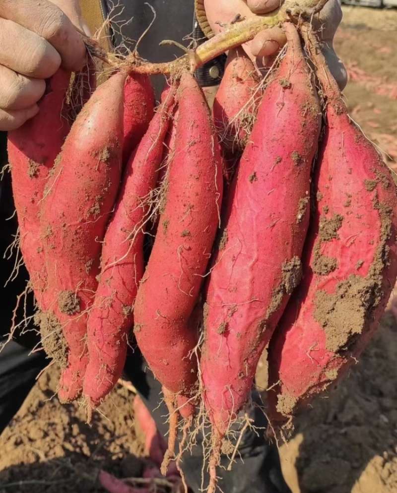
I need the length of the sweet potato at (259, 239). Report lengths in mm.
290 mm
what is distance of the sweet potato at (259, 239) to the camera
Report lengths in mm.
424 mm
